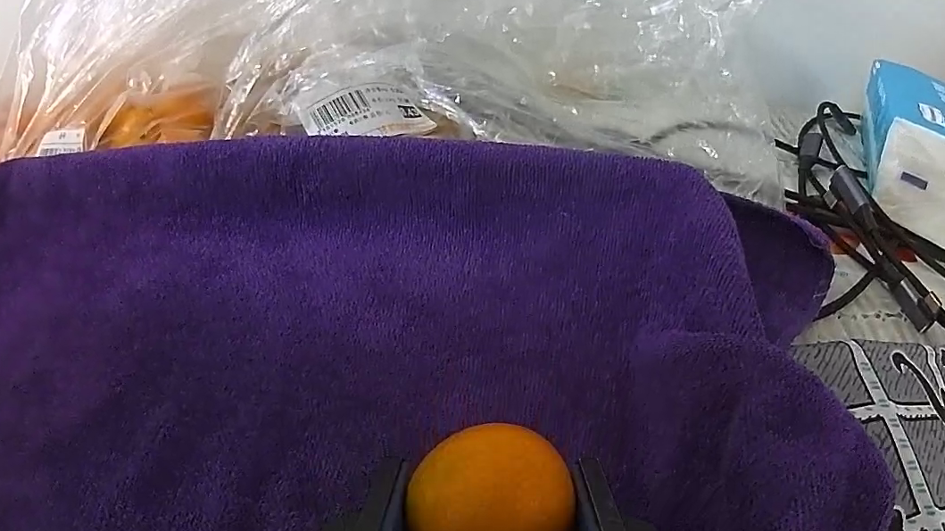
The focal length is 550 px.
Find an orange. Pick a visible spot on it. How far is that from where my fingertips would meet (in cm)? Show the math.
Where the fingertips would meet: at (494, 486), depth ≈ 12.9 cm
Orange: at (491, 497), depth ≈ 9.9 cm
Forward = object depth − fingertip depth = 9.9 − 12.9 = -3.0 cm
Right of the fingertips ≈ -0.1 cm
Down from the fingertips ≈ -0.6 cm
Distance = √(forward² + right² + down²) = √((-3.0)² + (-0.1)² + (-0.6)²) = 3.1 cm
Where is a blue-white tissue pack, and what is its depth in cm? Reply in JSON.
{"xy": [942, 170], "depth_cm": 18.9}
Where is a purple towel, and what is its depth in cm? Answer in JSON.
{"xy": [184, 348], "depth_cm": 15.9}
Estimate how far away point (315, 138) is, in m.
0.181
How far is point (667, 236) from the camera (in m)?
0.165
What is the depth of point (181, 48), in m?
0.234
